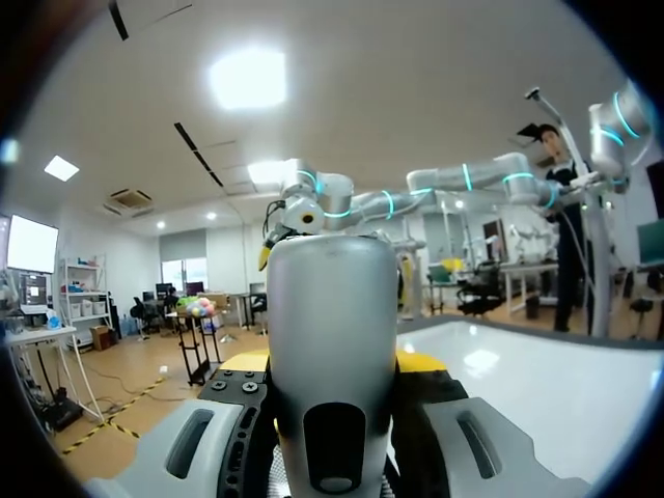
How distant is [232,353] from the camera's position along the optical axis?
268.8 cm

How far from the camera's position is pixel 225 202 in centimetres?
376.3

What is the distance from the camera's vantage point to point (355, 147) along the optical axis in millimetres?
2755

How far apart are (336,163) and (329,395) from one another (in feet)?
11.181

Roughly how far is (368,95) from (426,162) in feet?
6.209

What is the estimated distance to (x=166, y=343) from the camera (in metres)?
2.756

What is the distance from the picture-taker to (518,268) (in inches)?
101.18

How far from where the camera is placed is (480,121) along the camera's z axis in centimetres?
197.9

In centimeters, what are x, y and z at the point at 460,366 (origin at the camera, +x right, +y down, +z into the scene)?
(23.9, 21.5, 34.1)

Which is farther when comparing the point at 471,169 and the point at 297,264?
the point at 471,169

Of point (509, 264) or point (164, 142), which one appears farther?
point (509, 264)

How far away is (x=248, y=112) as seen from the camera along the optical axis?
1.730 meters

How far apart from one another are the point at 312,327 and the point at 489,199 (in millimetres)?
5693

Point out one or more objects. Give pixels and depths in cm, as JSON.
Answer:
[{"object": "inspection probe", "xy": [333, 333], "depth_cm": 6.9}]

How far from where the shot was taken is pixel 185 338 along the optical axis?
2.855 m

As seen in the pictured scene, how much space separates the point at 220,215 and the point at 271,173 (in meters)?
1.865

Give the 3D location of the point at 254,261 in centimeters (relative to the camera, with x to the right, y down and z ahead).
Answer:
(-177.7, 11.5, 451.1)

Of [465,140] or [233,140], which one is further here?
[465,140]
